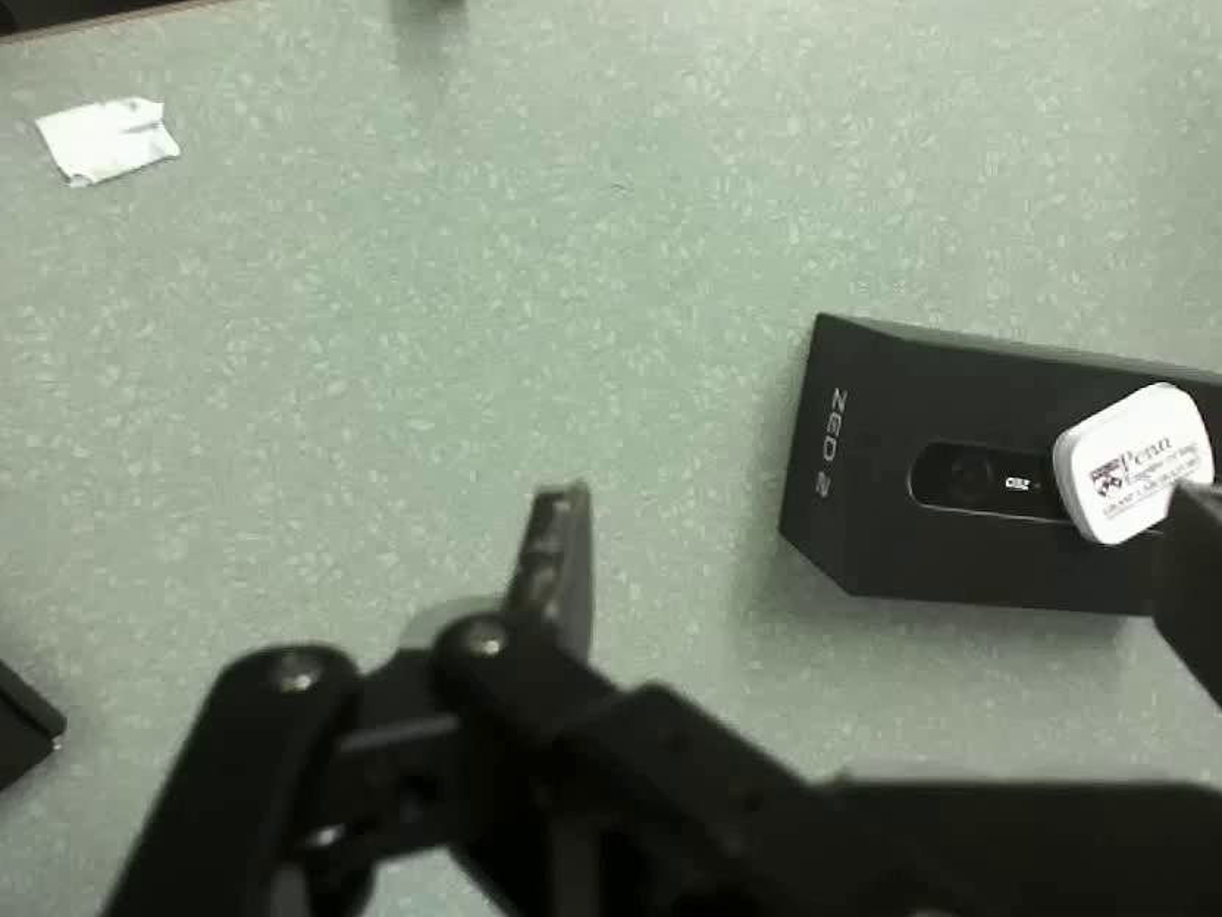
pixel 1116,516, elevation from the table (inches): 3.1
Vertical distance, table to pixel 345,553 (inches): 0.0
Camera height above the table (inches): 16.9
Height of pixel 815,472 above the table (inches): 1.1
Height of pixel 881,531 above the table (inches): 2.4
